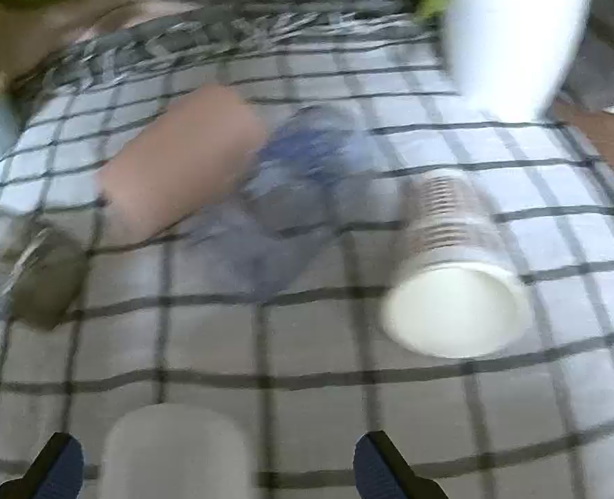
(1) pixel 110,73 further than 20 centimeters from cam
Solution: yes
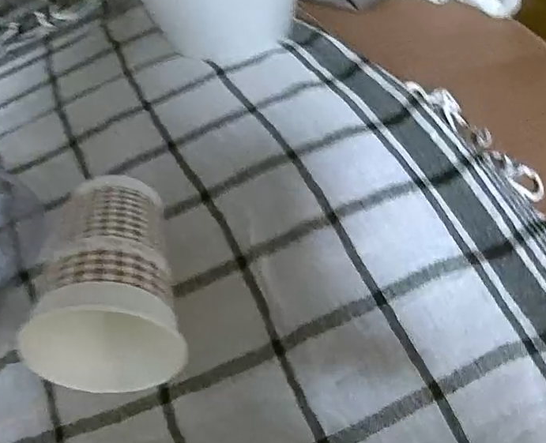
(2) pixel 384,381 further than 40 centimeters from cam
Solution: no
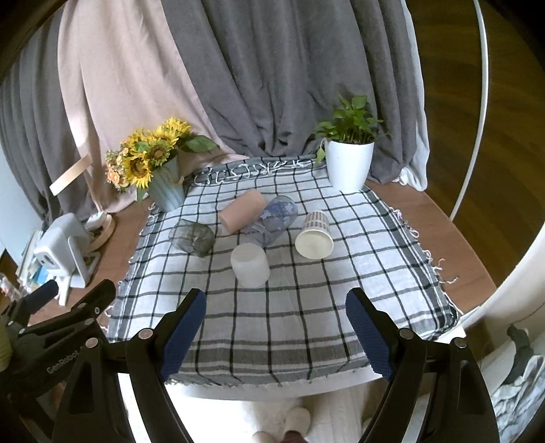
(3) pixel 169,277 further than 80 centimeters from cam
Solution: no
